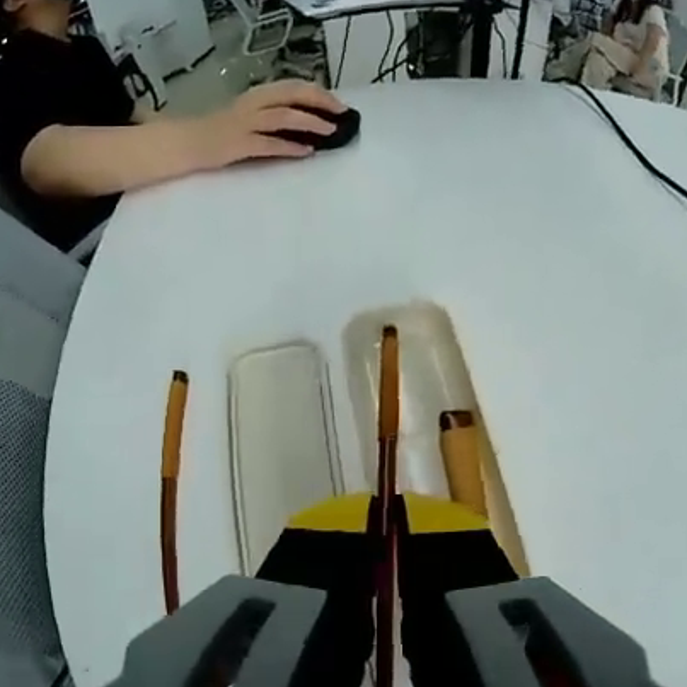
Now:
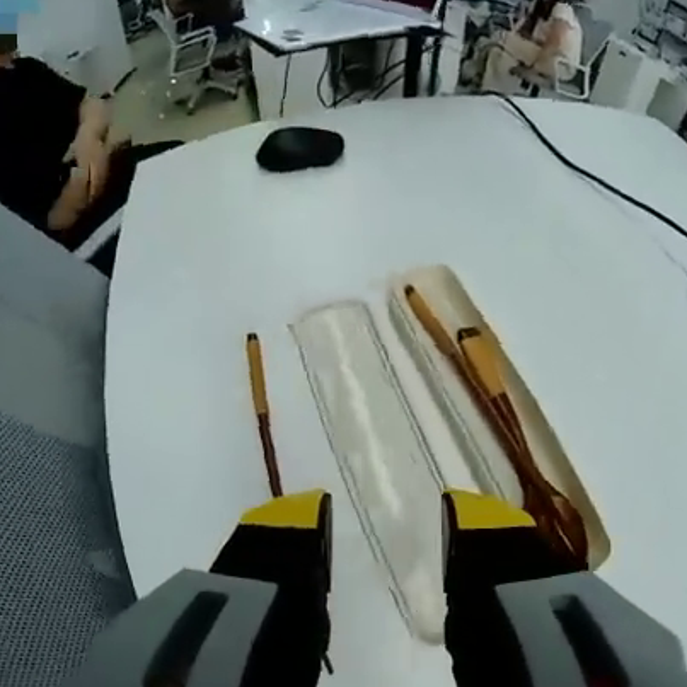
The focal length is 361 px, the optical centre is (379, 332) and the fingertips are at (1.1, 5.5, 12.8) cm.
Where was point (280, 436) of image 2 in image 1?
[183, 505]
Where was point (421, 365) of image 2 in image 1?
[368, 442]
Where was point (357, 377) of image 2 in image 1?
[287, 450]
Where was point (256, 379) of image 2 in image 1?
[171, 433]
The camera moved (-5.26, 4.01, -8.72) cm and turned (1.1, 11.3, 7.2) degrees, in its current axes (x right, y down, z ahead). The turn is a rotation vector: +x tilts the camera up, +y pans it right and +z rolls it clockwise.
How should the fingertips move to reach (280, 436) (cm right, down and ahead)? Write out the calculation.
Same point in image 1: (183, 505)
Lens distortion: too large to triangulate
Depth by eye ~ 21.6 cm
Right of the camera ~ -6.3 cm
Down from the camera ~ 6.6 cm
From the fingertips = (right, down, depth) - fingertips = (-6.3, 6.6, 21.6) - (1.1, 5.5, 12.8) = (-7.4, 1.1, 8.8) cm
Between the fingers? no
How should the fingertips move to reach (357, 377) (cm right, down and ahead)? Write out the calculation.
Same point in image 1: (287, 450)
Lens distortion: small
With the camera's turn undone = (287, 450) rotated by (-1.1, -11.3, -7.2) degrees = (223, 482)
Shift in x = 223 - 357 = -134 px
Pixels from centre = 223 - 379 = -156 px
Depth = (focal length * move right - pixels from centre * move ahead) / shift = (361 * (-5.26) - (-156) * (-8.72)) / (-134) = (-1898.86 - 1360.32) / (-134) = -3259.18 / (-134) = 24.3 cm
Right of the camera = (x - centre x) * depth / focal length = (357 - 379) * 24.3 / 361 = -1.5 cm
Down from the camera = (y - centre y) * depth / focal length = (377 - 332) * 24.3 / 361 = 3.0 cm
From the fingertips = (right, down, depth) - fingertips = (-1.5, 3.0, 24.3) - (1.1, 5.5, 12.8) = (-2.6, -2.5, 11.5) cm
Between the fingers? no
